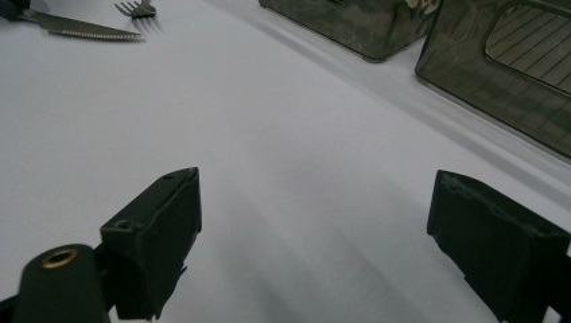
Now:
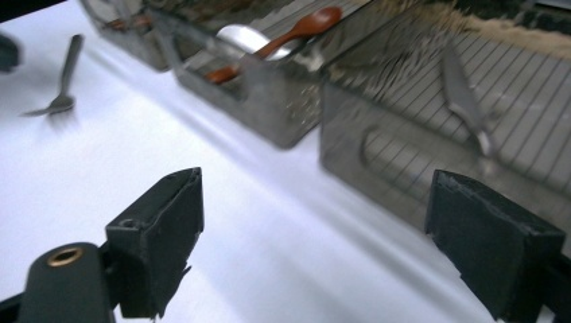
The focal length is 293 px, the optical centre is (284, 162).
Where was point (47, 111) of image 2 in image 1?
[131, 14]
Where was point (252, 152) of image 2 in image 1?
[341, 62]
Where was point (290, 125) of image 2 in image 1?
[389, 33]
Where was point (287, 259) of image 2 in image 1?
[387, 148]
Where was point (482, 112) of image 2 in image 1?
out of view
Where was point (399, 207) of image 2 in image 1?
[511, 109]
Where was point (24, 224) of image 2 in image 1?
[116, 99]
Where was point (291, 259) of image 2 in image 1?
[391, 149]
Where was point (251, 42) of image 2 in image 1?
out of view
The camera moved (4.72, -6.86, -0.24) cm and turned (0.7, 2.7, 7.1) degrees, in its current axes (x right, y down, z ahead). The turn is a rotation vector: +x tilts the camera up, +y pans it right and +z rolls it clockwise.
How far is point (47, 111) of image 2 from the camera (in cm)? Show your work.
Same point in image 1: (131, 14)
Lens distortion: small
Corrected for the turn = (131, 14) rotated by (-0.7, -2.7, -7.1) degrees = (96, 36)
Disparity in y = 36 − 111 = -75 px
Pixels from centre = 36 − 162 = -126 px
Depth = (focal length × move down − pixels from centre × move ahead) ÷ disparity = (293 × (-6.86) − (-126) × (-0.24)) ÷ (-75) = (-2009.98 − 30.24) ÷ (-75) = -2040.22 ÷ (-75) = 27.2 cm
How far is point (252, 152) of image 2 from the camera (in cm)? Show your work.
Same point in image 1: (341, 62)
Lens distortion: small
Corrected for the turn = (341, 62) rotated by (-0.7, -2.7, -7.1) degrees = (314, 61)
Disparity in y = 61 − 152 = -91 px
Pixels from centre = 61 − 162 = -101 px
Depth = (focal length × move down − pixels from centre × move ahead) ÷ disparity = (293 × (-6.86) − (-101) × (-0.24)) ÷ (-91) = (-2009.98 − 24.24) ÷ (-91) = -2034.22 ÷ (-91) = 22.4 cm
